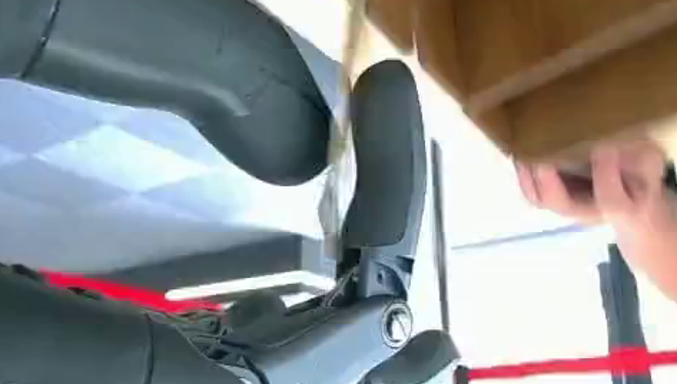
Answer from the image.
Input: If you stretched a string from the spot at [110, 149] straight to the spot at [505, 281], how long would it be? Reply in plain English.
Output: The direct distance between the spot at [110, 149] and the spot at [505, 281] works out to 249.1 centimeters.
Input: Tell me: the spot at [110, 149] or the spot at [547, 93], which is nearer the camera? Reply in plain English.
Output: Looking at the spot at [110, 149] and the spot at [547, 93], the camera sits closer to the spot at [547, 93].
Input: Tell me the distance from the viewpoint to the spot at [304, 227]. Reply in plain English.
Output: In camera coordinates, the spot at [304, 227] has a depth of 351.2 centimeters.
